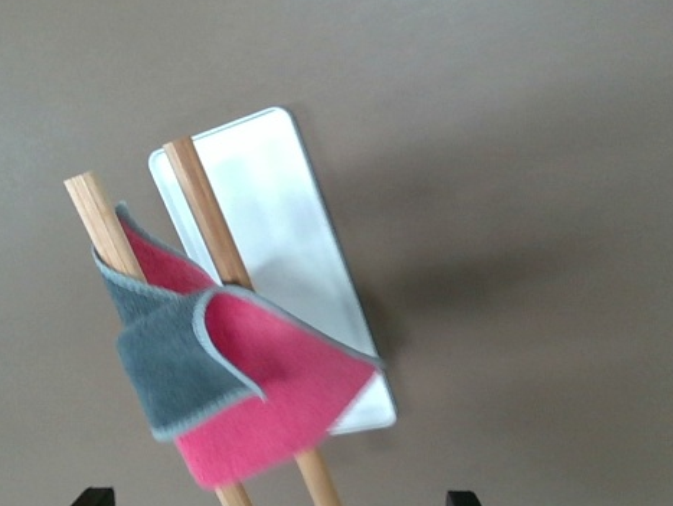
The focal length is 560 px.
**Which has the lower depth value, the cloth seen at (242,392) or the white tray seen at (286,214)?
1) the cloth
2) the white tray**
1

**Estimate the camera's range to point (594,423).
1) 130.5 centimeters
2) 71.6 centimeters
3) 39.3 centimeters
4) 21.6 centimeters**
3

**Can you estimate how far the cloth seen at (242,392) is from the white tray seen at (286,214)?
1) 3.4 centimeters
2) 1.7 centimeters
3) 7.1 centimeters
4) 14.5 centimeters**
4

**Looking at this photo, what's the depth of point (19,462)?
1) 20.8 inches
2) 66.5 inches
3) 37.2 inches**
1

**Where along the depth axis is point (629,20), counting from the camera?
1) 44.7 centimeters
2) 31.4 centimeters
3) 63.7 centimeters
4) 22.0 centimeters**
2

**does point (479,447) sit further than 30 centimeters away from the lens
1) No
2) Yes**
2

